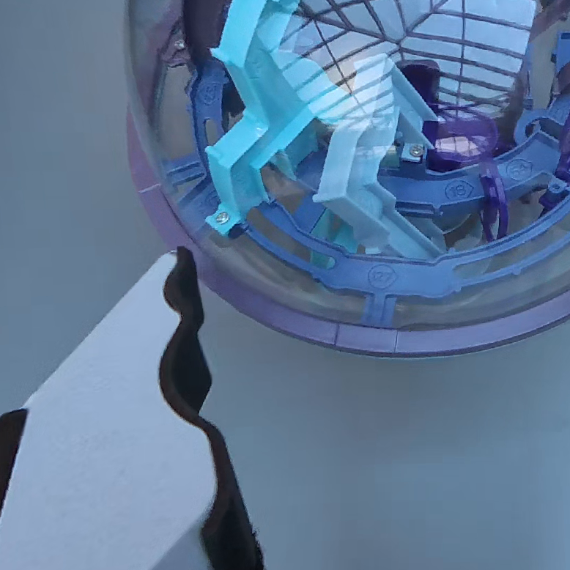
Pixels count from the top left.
What's the distance from my viewpoint to the point at (x=469, y=516) (cm)? 19.9 centimetres
What's the distance from my viewpoint to the point at (x=502, y=398) (cm)? 21.4 centimetres
What's the distance from my viewpoint to the point at (x=247, y=108) (cm)? 13.8 centimetres
What's the distance from my viewpoint to the point at (x=349, y=289) (cm)? 13.6 centimetres
What's the distance from my viewpoint to the point at (x=429, y=461) (cm)? 21.1 centimetres
What's the distance from my viewpoint to the point at (x=521, y=28) (cm)? 12.4 centimetres
Taking depth into account, what's the distance between the point at (x=349, y=289) and the point at (x=429, y=461) (cm)? 10.6 centimetres
How far is the point at (x=168, y=463) from me, looking through this camera (cm)? 8.2 centimetres
